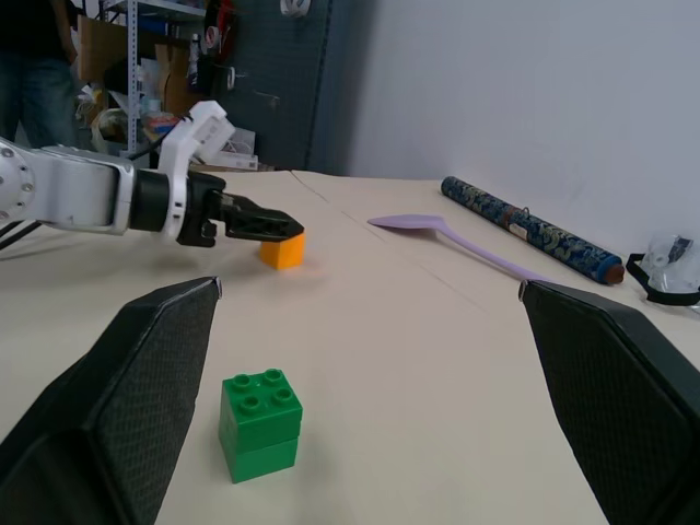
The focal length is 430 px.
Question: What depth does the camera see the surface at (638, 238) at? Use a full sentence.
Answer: Along the camera's viewing axis, the surface at (638, 238) is 0.690m out.

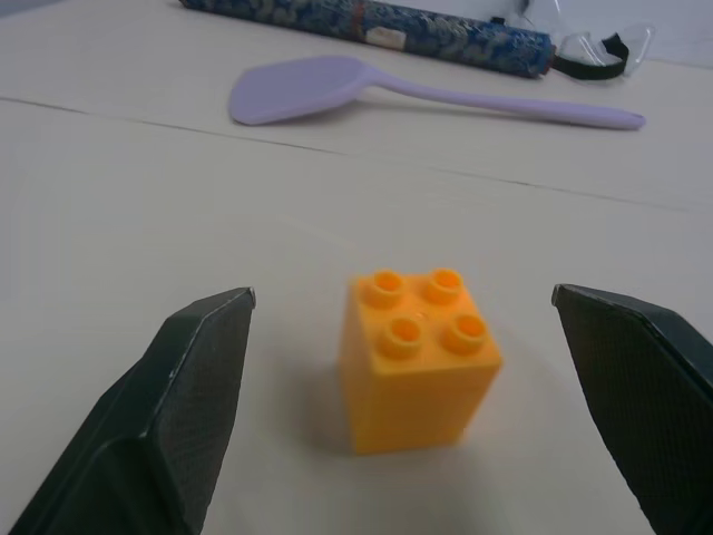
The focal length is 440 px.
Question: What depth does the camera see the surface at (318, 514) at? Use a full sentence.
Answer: Along the camera's viewing axis, the surface at (318, 514) is 0.098m out.

